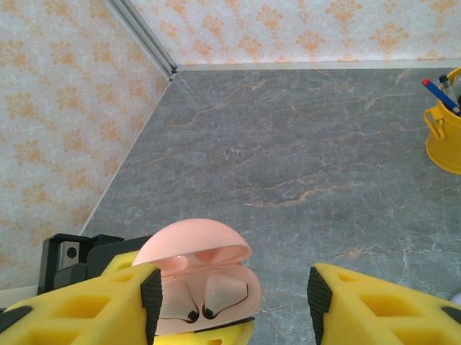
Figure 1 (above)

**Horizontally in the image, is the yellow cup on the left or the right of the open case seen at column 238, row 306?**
right

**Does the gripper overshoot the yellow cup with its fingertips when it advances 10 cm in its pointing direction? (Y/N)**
N

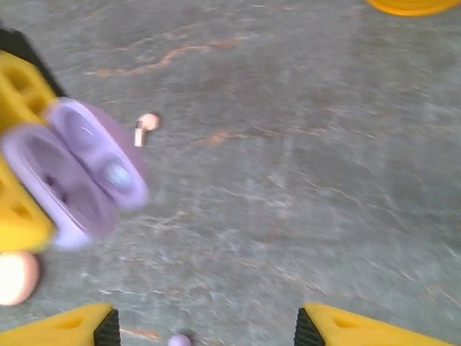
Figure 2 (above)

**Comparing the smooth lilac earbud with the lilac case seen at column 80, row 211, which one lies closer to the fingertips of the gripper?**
the lilac case

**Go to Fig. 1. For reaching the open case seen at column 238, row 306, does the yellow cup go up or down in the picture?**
down

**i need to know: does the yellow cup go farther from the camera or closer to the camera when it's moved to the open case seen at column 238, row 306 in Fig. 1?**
closer

